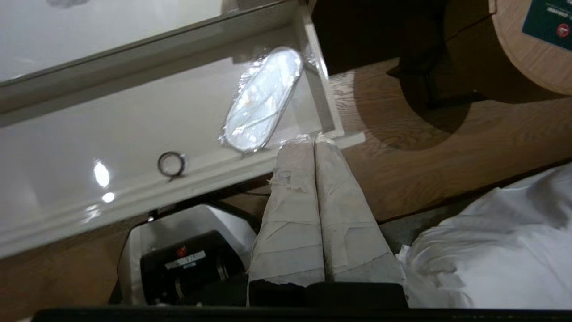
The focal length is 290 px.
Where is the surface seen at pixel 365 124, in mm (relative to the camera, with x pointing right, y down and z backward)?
(312, -150, -1150)

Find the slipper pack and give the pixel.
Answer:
(264, 99)

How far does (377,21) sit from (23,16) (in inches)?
41.99

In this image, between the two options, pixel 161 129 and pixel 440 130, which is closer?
pixel 161 129

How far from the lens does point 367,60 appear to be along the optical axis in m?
1.130

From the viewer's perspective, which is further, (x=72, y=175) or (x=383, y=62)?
(x=383, y=62)

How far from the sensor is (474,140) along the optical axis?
1.194 metres

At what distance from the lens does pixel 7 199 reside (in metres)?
0.704

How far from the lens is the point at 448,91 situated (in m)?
1.183

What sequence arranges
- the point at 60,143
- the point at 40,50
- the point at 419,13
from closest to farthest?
the point at 40,50
the point at 60,143
the point at 419,13

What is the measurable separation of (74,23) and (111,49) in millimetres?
76

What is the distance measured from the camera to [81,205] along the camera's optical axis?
0.714 m

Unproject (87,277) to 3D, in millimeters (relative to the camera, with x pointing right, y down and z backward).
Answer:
(-785, 454, -1115)

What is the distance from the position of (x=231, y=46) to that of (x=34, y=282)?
1.197 meters

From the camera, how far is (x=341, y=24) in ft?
3.651

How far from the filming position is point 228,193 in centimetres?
111.1

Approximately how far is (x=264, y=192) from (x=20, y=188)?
70.8 cm

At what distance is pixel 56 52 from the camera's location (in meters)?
0.498
